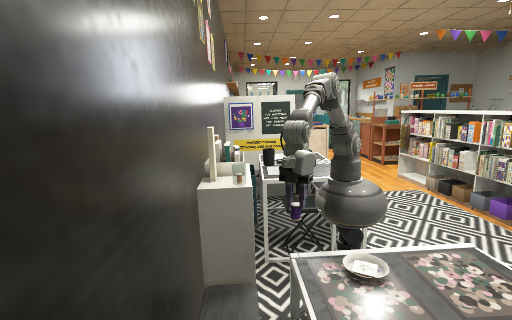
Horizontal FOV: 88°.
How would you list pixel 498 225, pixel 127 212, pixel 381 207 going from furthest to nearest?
pixel 498 225
pixel 381 207
pixel 127 212

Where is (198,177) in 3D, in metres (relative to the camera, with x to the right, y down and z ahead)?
(-0.341, 0.104, 1.568)

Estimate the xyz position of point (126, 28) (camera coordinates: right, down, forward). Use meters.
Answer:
(-0.317, -0.322, 0.648)

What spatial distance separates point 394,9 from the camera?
4247 mm

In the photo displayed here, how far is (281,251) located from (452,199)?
269.8 cm

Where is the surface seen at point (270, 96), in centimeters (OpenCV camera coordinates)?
(20.6, -90.2, 375.6)

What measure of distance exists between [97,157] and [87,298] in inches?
9.60

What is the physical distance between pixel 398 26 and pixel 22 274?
6366 millimetres

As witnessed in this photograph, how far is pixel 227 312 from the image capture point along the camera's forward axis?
1.184 m

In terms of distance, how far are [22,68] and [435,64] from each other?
975.7 cm

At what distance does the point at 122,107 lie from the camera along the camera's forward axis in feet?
1.996

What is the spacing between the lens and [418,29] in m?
5.436

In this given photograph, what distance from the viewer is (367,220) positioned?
1178 millimetres

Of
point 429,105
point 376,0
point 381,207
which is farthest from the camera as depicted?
point 429,105

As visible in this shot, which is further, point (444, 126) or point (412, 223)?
point (444, 126)

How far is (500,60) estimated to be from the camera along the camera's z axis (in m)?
7.246

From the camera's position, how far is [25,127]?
1.097 feet

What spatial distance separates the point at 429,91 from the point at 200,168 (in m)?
9.536

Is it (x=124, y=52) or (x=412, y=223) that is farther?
(x=412, y=223)

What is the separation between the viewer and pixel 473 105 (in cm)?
798.8

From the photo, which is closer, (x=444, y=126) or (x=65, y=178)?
(x=65, y=178)

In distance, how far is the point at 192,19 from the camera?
1.591 meters

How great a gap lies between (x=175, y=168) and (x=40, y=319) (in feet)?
2.396
